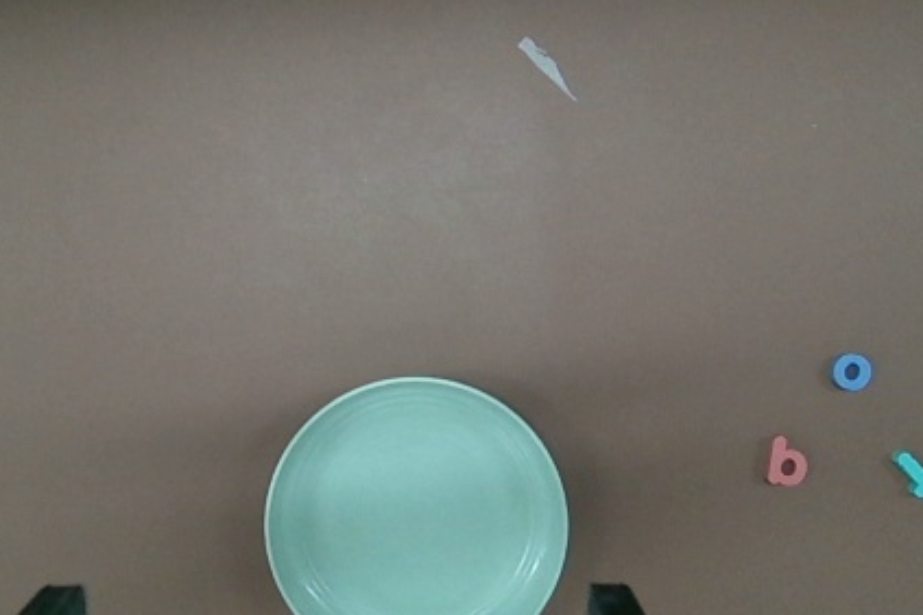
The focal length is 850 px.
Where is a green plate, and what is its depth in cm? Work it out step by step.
Location: (413, 522)
Edges: (265, 526), (568, 526)
Size in the image = 568 − 265 = 303 px
Actual size ≈ 19.9 cm
Distance = focal length × actual size / size in the image = 850 × 19.9 / 303 = 55.8 cm
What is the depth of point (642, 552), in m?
0.573
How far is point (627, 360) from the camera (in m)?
0.571
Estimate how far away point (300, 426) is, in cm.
57.6
